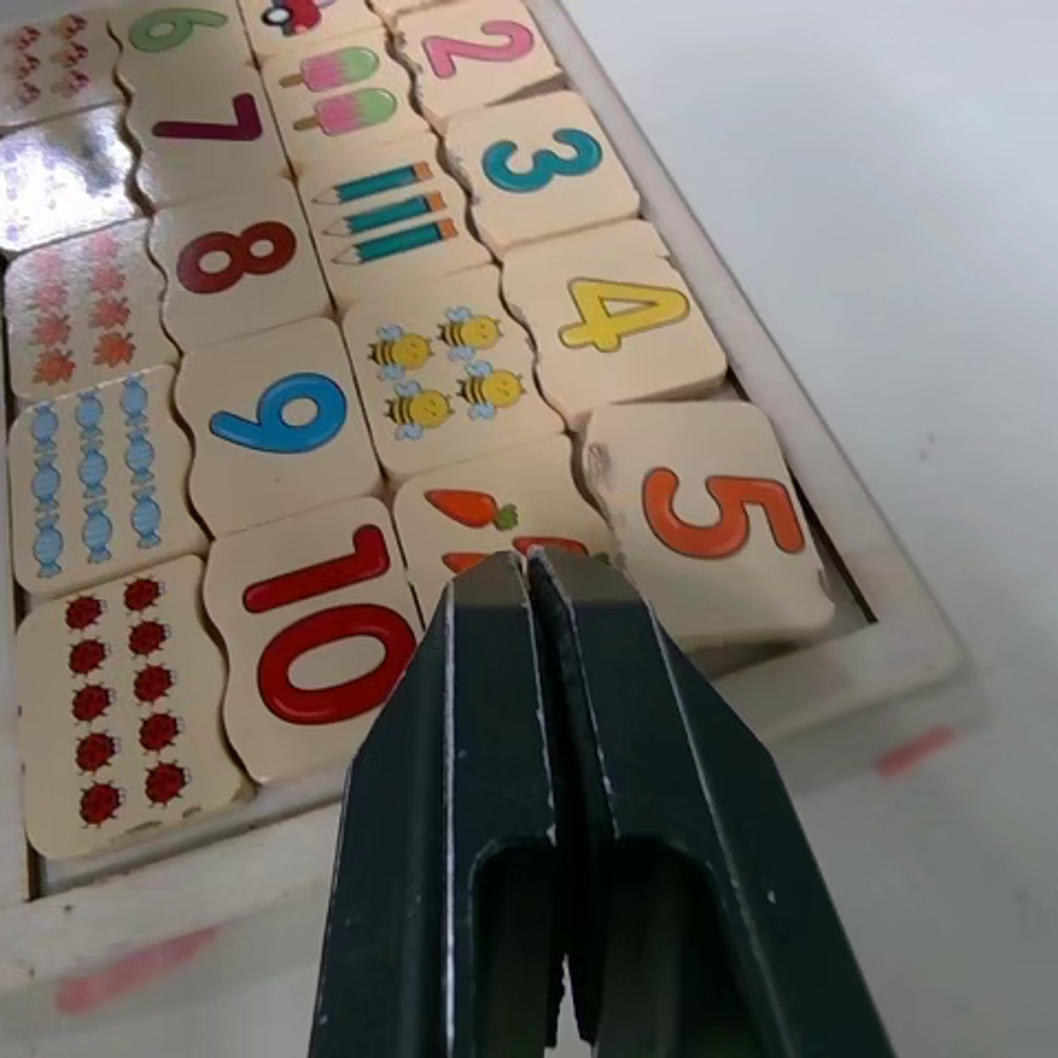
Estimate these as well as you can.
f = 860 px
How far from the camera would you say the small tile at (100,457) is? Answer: Somewhere near 13.5cm.
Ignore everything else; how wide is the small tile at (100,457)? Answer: Just about 2.8cm.
